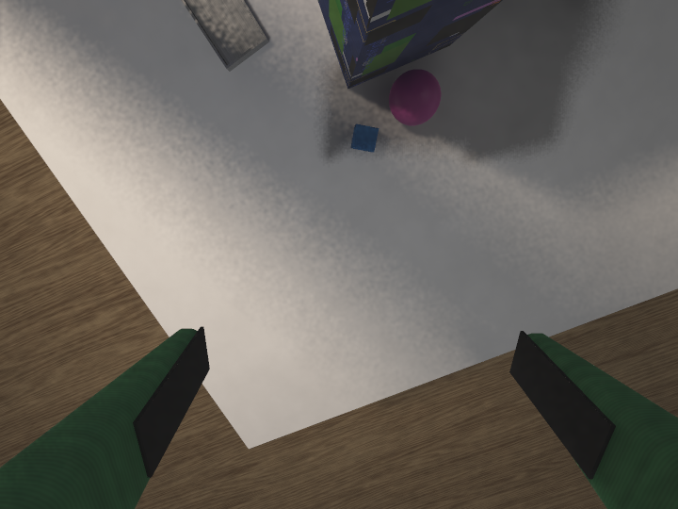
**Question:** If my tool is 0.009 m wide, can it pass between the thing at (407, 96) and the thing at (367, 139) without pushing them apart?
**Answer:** yes

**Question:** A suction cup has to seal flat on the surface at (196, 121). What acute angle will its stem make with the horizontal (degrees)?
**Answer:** ~90°

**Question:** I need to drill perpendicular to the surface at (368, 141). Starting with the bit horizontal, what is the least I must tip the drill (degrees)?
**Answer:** ~90°

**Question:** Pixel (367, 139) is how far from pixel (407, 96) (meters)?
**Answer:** ~0.047 m

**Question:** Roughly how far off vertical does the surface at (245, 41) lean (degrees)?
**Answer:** ~90°

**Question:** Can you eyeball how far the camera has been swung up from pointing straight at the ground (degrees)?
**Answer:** ~18°

